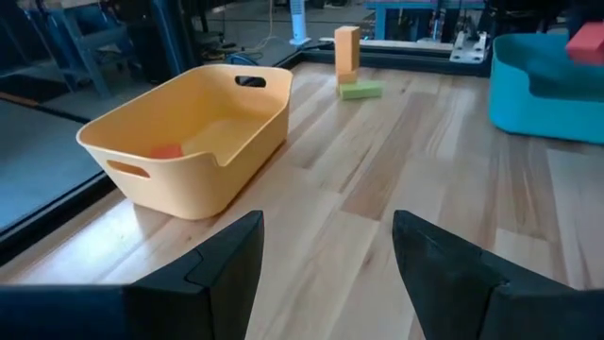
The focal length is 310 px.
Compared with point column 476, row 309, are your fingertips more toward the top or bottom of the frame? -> top
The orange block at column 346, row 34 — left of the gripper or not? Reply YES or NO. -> NO
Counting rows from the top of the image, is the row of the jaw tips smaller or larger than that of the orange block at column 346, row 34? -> larger
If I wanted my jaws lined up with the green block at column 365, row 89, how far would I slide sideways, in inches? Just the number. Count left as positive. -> -3.2
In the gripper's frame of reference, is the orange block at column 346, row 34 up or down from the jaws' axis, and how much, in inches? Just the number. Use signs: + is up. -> 3.7
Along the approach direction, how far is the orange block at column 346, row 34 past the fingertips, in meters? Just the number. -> 0.402
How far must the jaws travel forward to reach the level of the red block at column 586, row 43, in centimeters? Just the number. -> 22.3
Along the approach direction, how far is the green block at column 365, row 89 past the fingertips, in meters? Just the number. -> 0.385
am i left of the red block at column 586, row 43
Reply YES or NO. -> YES
